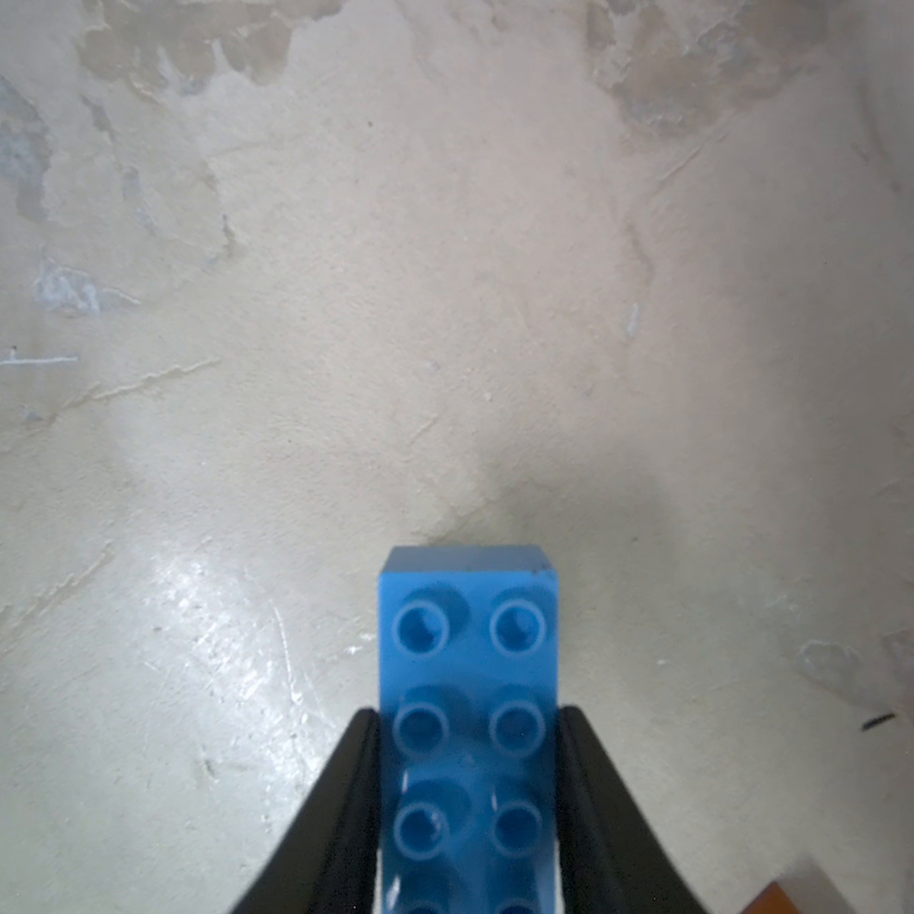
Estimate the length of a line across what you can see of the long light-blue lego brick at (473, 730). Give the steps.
True size ≈ 2.9 cm
Edges: (383, 730), (552, 730)
Size in pixels = 552 − 383 = 169 px
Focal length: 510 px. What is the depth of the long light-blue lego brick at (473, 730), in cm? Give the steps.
Depth = focal length × true size / size in pixels = 510 × 2.9 / 169 = 8.8 cm
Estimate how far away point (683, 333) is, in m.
0.15
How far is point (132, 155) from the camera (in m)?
0.14
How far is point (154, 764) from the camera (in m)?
0.15
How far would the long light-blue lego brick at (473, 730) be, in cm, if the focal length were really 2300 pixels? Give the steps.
Depth = focal length × true size / size in pixels = 2300 × 2.9 / 169 = 39.5 cm
